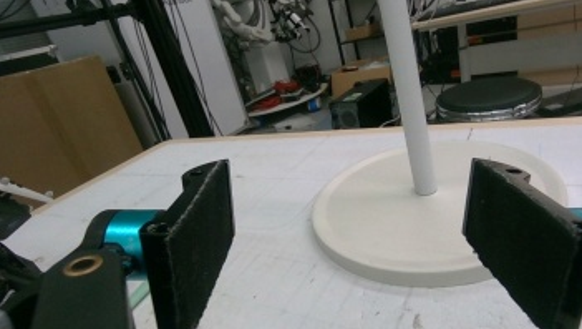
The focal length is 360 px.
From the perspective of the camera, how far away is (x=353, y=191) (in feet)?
1.130

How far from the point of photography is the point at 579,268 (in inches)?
2.44

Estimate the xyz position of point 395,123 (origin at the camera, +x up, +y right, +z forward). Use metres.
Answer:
(0.211, 0.545, 1.852)

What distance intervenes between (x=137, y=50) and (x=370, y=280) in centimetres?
173.8

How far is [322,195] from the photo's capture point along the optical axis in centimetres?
35.7

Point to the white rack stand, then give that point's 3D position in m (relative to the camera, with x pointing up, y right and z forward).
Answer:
(409, 76), at (0.065, 0.088, 0.265)

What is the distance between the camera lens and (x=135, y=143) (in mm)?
2196

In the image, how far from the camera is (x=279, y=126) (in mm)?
2858

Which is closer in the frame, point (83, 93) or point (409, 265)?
point (409, 265)

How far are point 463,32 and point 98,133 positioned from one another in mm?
1951

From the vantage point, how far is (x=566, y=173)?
0.292 meters

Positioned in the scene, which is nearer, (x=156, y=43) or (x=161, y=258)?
(x=161, y=258)

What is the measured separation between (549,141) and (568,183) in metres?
0.082

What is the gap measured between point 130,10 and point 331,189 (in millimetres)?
1416

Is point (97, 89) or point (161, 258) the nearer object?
point (161, 258)

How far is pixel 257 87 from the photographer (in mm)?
3298

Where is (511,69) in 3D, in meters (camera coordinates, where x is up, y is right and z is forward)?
(0.465, 1.075, 1.693)

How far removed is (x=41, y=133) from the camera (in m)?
1.827
